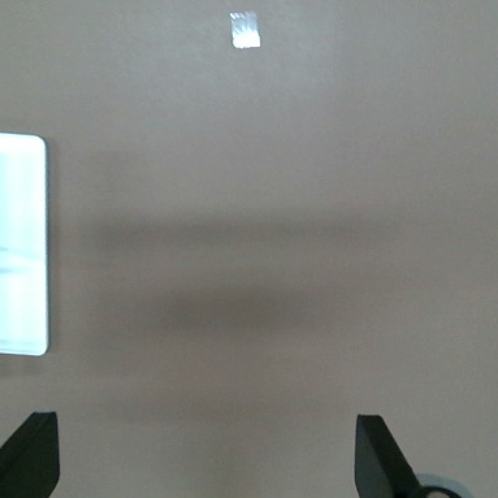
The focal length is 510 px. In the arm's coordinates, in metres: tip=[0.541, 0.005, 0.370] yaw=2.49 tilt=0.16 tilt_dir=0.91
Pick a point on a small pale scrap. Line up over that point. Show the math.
Small pale scrap: pixel (243, 21)
Where the gripper would land: (230, 203)
Offset right in the picture ≈ 0.016 m
Offset up in the picture ≈ 0.181 m
Picture right, in the arm's axes = (cos(yaw), sin(yaw)) = (cos(2.49), sin(2.49)) = (-0.795, 0.606)
Picture up, in the arm's axes = (-sin(yaw), cos(yaw)) = (-0.606, -0.795)
Move = offset right * picture right + offset up * picture up = 0.016 * (-0.795, 0.606) + 0.181 * (-0.606, -0.795) = (-0.122, -0.134) m
Target = tip + move = (0.541, 0.005) + (-0.122, -0.134) = (0.419, -0.129) m
Distance to move = sqrt((-0.122)^2 + (-0.134)^2) = 0.181 m
Already lined up (within 0.02 m)? 0.181 >= 0.02, so no
